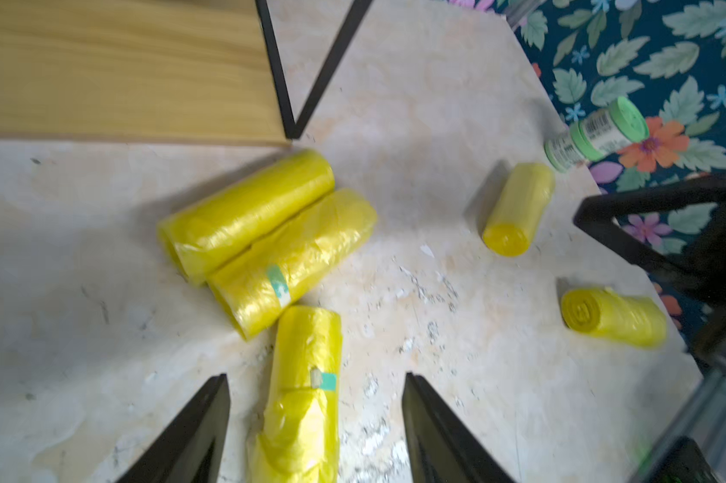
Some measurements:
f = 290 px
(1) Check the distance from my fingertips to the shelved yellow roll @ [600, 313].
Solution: I estimate 41.7 centimetres.
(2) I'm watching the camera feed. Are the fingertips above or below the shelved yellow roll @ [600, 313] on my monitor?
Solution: In the photo, the fingertips are below the shelved yellow roll @ [600, 313].
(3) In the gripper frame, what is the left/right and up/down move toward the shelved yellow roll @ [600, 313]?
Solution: You'd move 33.3 centimetres to the right and 15.3 centimetres down.
